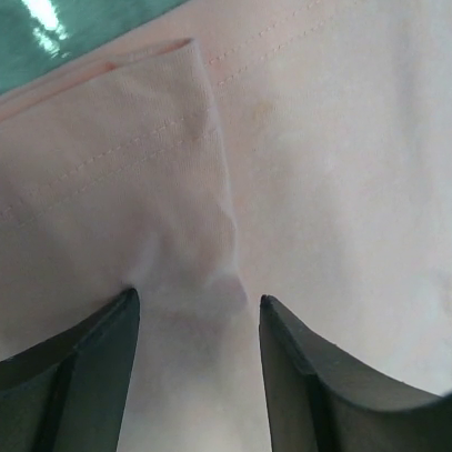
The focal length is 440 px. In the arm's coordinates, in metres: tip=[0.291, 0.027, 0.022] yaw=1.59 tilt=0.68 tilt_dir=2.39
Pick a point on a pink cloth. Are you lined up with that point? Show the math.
Pink cloth: pixel (352, 154)
Going straight down, the gripper lands at: (183, 289)
Gap right in the image ≈ 0.077 m
Gap up in the image ≈ 0.043 m
Image right, in the arm's axes = (cos(yaw), sin(yaw)) = (cos(1.59), sin(1.59)) = (-0.019, 1.000)
Image up, in the arm's axes = (-sin(yaw), cos(yaw)) = (-1.000, -0.019)
Move = gap right * image right + gap up * image up = 0.077 * (-0.019, 1.000) + 0.043 * (-1.000, -0.019) = (-0.044, 0.076) m
Goal = tip + move = (0.291, 0.027) + (-0.044, 0.076) = (0.247, 0.103) m
Length of the move = sqrt((-0.044)^2 + 0.076^2) = 0.088 m
Lined up (within 0.02 m)? 0.088 >= 0.02, so no
